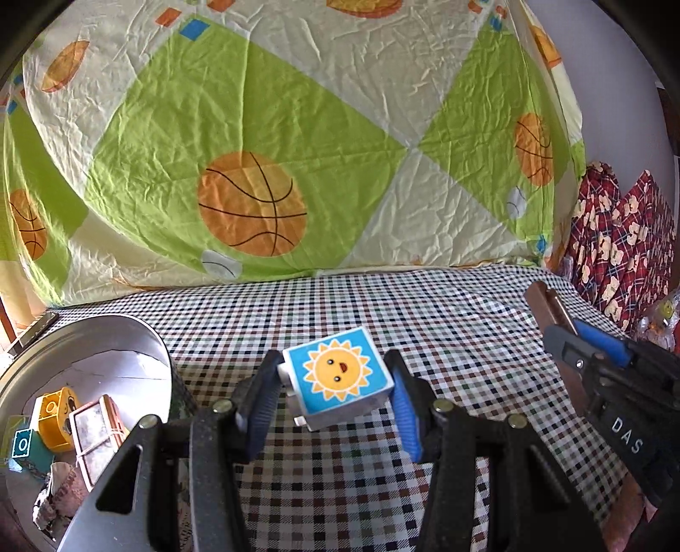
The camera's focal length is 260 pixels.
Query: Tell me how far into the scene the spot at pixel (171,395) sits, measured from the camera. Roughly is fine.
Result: About 12 centimetres.
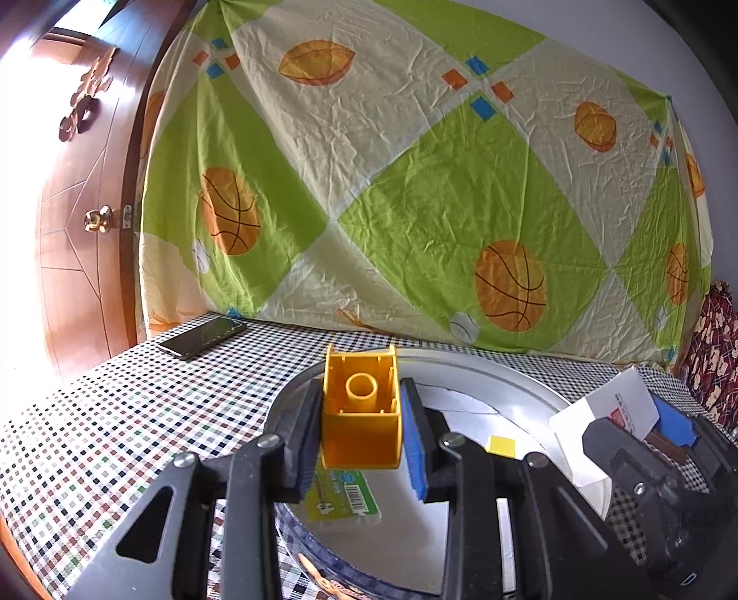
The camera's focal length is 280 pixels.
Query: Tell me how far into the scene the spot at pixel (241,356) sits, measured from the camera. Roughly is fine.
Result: About 38 centimetres.
